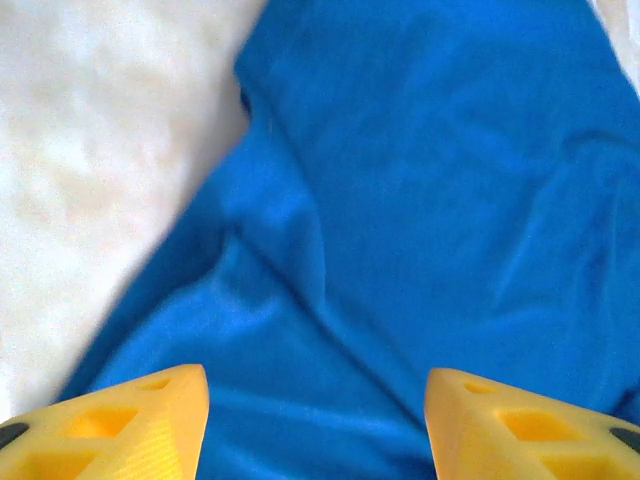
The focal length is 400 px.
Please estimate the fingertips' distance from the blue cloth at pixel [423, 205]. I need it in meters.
0.141 m

